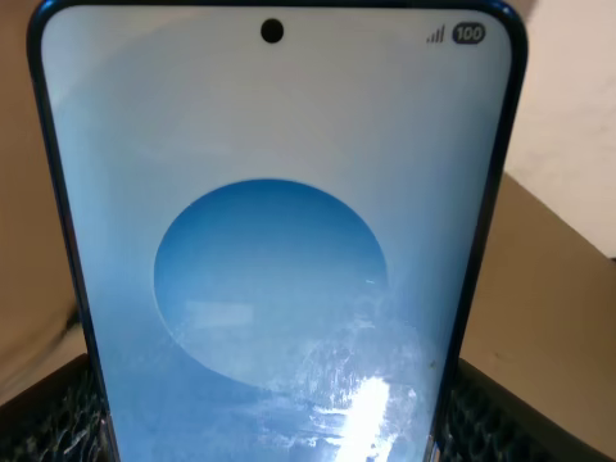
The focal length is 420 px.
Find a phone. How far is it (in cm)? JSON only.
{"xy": [276, 134], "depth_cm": 6.8}
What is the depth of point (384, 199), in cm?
7.1
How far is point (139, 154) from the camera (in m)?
0.069
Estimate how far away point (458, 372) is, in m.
0.084
